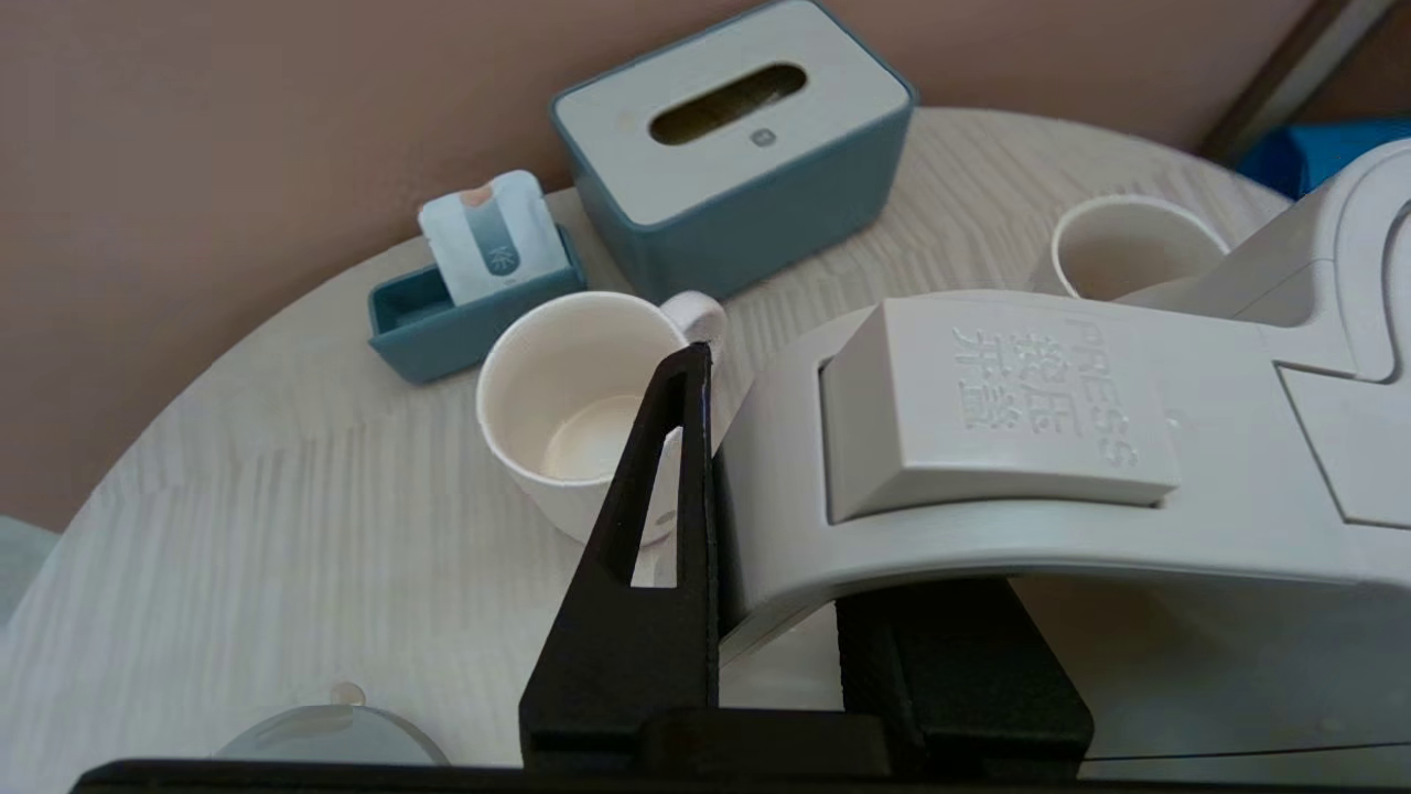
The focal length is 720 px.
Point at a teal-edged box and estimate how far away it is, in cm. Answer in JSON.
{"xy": [433, 334], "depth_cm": 40.0}
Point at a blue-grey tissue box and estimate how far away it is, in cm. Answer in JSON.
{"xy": [732, 136], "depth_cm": 39.7}
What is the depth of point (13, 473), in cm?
56.4
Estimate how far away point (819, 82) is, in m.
0.418
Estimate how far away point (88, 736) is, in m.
0.342
